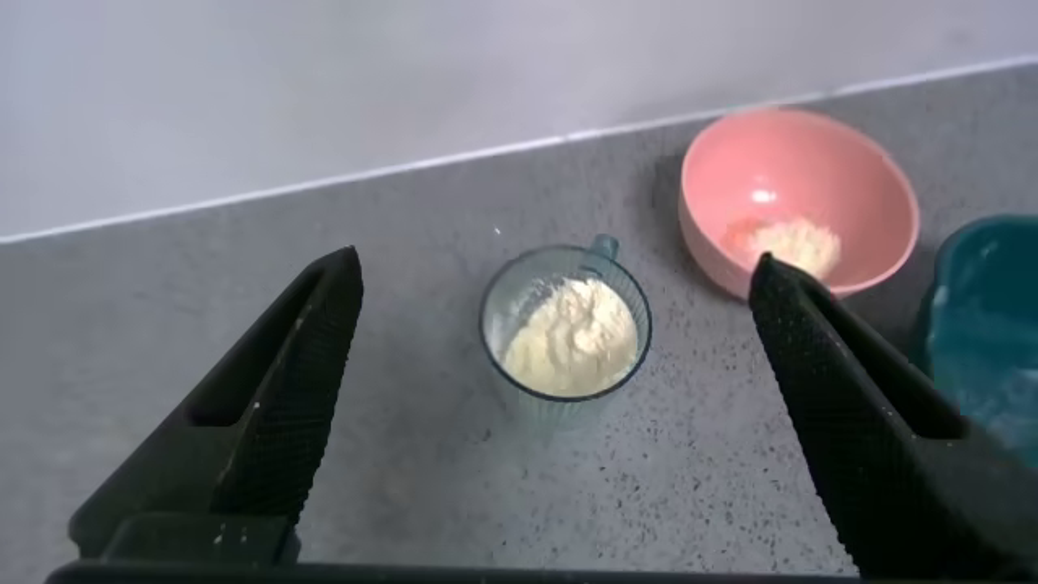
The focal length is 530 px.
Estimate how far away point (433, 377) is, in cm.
35.8
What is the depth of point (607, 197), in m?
0.427
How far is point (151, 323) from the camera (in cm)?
38.3
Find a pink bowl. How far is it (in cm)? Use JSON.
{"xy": [780, 164], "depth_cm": 37.8}
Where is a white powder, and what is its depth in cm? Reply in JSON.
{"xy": [571, 351], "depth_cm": 27.3}
